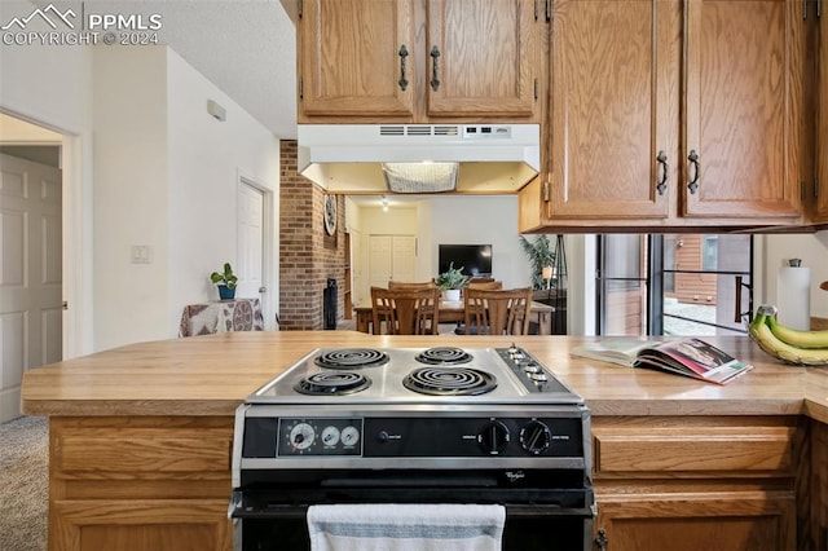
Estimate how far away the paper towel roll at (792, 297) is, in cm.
138.3
